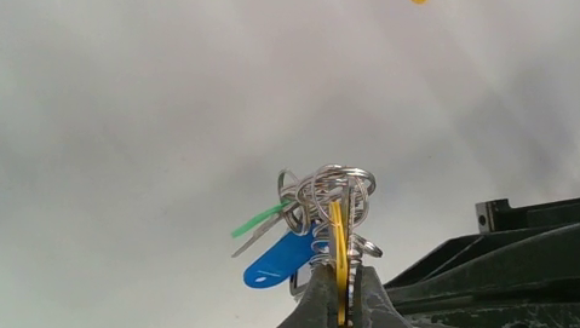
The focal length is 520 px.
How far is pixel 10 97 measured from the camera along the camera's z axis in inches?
16.04

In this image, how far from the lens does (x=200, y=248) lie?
40.5 cm

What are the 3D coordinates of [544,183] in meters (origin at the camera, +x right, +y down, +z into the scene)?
(0.273, 0.020, 0.532)

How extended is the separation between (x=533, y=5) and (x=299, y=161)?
0.39m

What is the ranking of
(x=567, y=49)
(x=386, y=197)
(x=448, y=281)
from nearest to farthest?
(x=448, y=281) → (x=386, y=197) → (x=567, y=49)

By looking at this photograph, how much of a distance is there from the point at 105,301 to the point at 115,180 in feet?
0.29

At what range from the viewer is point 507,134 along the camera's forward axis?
1.770 feet

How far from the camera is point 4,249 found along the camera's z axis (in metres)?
0.37

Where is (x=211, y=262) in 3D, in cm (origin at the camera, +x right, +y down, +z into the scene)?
(-5.9, 7.5, 40.4)

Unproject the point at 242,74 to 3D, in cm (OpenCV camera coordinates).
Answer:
(-3.9, -7.6, 47.1)

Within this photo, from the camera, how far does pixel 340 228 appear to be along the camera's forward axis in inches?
5.47

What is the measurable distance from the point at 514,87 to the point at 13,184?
486mm

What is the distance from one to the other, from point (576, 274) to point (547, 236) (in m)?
0.02

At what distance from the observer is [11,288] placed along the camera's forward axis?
0.36 metres

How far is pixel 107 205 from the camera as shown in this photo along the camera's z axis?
15.68 inches

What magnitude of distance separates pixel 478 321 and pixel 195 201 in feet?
0.84

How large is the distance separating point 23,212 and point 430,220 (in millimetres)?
327

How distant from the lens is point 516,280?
8.15 inches

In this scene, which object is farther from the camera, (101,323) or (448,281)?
(101,323)

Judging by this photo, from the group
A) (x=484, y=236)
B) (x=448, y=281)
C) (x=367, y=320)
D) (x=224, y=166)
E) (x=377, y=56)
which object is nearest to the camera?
(x=367, y=320)

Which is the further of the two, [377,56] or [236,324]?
[377,56]

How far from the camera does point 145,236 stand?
0.40 metres
